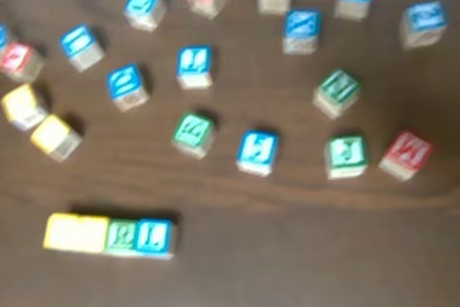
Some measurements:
Is it wrong to say that the green-framed cube seen at (346,147) sits left of the blue-topped cube seen at (257,153) from the camera's point of view? yes
Scanning sideways across the image, starting from which edge, left or right, would the green-framed cube seen at (346,147) turn up sooner? right
